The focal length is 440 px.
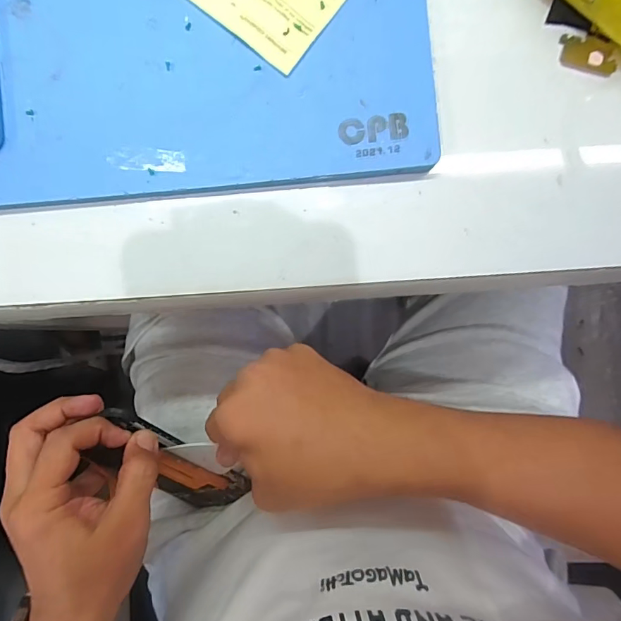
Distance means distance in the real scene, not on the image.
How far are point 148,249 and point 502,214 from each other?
199mm

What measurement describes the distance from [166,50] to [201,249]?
0.107 meters

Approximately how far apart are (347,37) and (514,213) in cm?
13.3

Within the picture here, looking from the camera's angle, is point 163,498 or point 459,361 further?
point 459,361

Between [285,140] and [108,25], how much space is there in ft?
0.376

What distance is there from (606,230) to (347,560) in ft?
0.813

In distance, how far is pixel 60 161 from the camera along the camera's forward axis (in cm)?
23.3

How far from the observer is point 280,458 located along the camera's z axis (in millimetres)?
230

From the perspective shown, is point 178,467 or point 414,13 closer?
point 414,13

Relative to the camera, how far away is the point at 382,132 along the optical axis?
248 millimetres

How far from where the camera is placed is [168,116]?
0.240 m

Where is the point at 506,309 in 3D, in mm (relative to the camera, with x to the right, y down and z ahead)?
(196, 1, 468)

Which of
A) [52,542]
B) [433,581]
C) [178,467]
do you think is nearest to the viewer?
[52,542]

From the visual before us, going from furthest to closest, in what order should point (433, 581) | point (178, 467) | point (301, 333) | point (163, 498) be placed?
point (301, 333) > point (163, 498) > point (178, 467) > point (433, 581)

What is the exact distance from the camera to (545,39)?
27.3cm

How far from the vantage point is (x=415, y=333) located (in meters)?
0.497

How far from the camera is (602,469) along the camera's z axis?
24.2 cm

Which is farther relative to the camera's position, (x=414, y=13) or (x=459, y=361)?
(x=459, y=361)

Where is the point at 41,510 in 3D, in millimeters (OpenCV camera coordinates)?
(-155, 116, 233)

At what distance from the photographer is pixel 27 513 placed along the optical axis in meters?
0.230

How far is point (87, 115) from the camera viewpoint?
237mm

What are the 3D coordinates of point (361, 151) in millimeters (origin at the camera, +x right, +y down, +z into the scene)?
(25, -84, 247)

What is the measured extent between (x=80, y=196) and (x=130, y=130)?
0.045 metres
